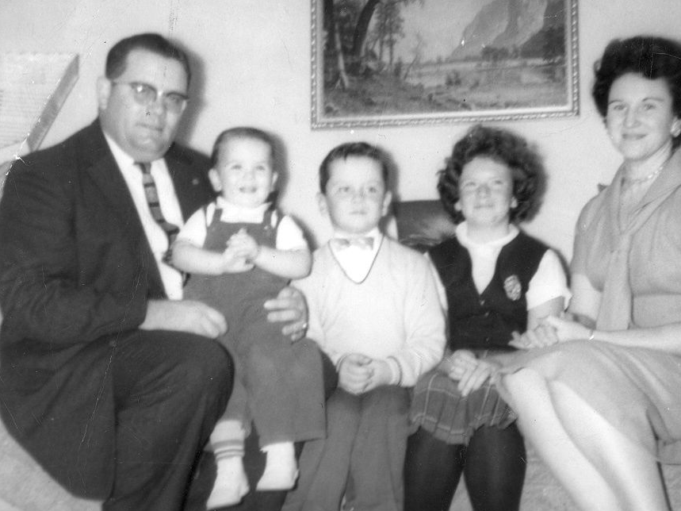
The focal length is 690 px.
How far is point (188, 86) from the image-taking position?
6.80ft

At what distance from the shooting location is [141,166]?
2.01 metres

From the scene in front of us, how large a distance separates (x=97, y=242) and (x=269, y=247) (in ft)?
1.49

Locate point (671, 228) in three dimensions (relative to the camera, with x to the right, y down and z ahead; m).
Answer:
(0.85, -0.07, 1.75)

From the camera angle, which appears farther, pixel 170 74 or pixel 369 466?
pixel 170 74

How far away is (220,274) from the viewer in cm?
186

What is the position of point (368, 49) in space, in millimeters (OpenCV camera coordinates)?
(109, -805, 2685)

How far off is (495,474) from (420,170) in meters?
1.39

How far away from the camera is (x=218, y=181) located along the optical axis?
196 cm

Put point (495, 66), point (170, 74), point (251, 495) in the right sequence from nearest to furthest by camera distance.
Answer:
point (251, 495) → point (170, 74) → point (495, 66)

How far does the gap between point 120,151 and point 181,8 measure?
998 millimetres

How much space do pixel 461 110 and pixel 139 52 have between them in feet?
4.10

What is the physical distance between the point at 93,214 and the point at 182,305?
36cm

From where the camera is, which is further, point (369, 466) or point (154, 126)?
point (154, 126)

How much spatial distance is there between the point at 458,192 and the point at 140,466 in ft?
4.10

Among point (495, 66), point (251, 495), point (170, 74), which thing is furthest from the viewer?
point (495, 66)

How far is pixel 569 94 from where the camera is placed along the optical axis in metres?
2.60

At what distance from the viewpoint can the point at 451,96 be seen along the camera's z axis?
8.74 ft

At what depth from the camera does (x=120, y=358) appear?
5.54 ft

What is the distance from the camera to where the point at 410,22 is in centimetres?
266

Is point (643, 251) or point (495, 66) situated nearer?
point (643, 251)

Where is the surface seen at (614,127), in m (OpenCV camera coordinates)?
(0.75, -0.35, 1.87)

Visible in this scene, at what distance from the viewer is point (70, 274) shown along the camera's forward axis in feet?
5.97
